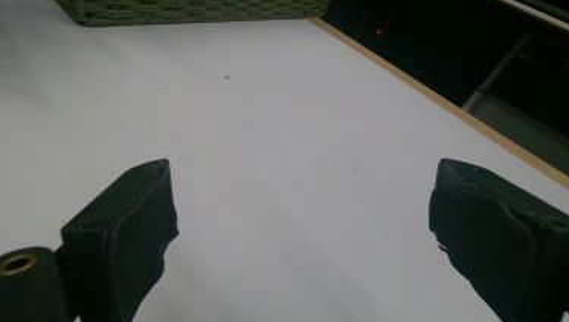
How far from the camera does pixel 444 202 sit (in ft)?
0.293

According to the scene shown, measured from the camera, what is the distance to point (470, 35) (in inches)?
56.93

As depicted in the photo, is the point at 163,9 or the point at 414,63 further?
the point at 414,63

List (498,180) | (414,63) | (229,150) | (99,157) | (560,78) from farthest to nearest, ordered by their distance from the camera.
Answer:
(414,63) → (560,78) → (229,150) → (99,157) → (498,180)

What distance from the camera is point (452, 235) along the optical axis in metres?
0.087

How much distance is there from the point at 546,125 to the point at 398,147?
148.0 centimetres

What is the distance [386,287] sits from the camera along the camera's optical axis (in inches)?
7.61

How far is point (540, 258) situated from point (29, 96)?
10.52 inches

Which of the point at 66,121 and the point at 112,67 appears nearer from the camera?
the point at 66,121

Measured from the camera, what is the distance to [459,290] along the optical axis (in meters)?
0.210

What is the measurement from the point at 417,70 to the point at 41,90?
1714mm

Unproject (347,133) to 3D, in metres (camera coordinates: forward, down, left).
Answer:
(0.303, -0.025, -0.056)

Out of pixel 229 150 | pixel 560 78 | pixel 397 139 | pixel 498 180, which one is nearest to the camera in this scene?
pixel 498 180

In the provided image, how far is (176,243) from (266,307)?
0.055 meters

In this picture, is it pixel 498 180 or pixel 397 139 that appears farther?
pixel 397 139

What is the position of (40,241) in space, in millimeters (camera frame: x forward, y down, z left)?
(147, 37, 112)

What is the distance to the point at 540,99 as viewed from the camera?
4.564ft

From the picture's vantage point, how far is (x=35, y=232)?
15.0 centimetres

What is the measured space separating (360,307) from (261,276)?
0.183ft

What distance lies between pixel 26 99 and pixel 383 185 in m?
0.259

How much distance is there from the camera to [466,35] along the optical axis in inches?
57.53

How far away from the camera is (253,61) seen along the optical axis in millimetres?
350

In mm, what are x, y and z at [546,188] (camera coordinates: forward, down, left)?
(349, 28, -270)
